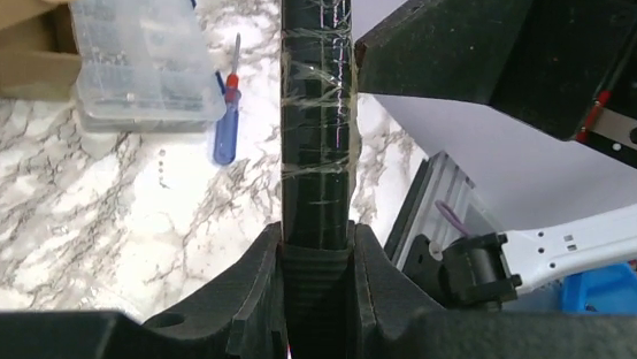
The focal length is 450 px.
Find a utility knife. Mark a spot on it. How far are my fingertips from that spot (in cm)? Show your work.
Where the fingertips would meet: at (320, 234), depth ~ 14.9 cm
Utility knife: at (314, 114), depth ~ 10.7 cm
Forward = object depth - fingertip depth = 10.7 - 14.9 = -4.2 cm
Right of the fingertips ~ 0.1 cm
Down from the fingertips ~ -3.4 cm
Distance = sqrt(forward**2 + right**2 + down**2) = sqrt((-4.2)**2 + 0.1**2 + (-3.4)**2) = 5.4 cm
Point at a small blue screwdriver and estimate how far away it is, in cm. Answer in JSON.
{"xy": [227, 120], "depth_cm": 50.4}
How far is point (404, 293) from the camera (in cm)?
8.6
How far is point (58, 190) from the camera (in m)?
0.372
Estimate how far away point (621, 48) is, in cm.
14.8
